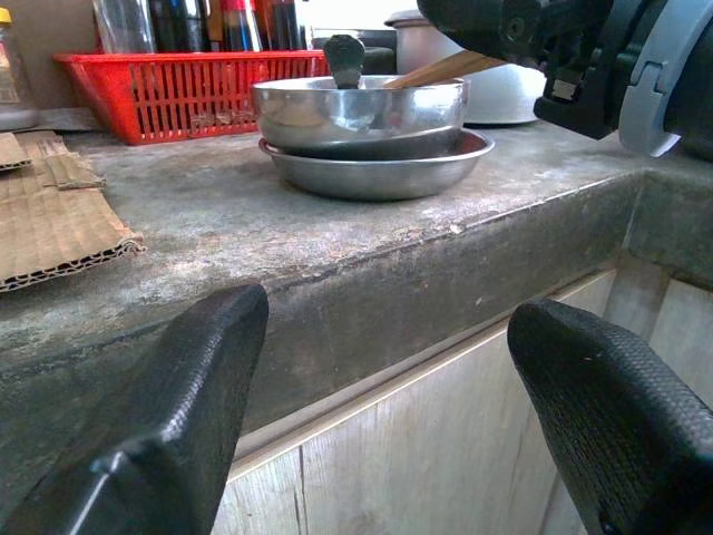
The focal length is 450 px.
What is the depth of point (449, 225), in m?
0.246
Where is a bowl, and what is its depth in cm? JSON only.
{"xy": [308, 117], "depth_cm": 25.7}
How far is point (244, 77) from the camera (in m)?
0.476
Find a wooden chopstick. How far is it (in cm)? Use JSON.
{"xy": [466, 61], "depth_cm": 25.3}
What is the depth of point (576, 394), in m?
0.075
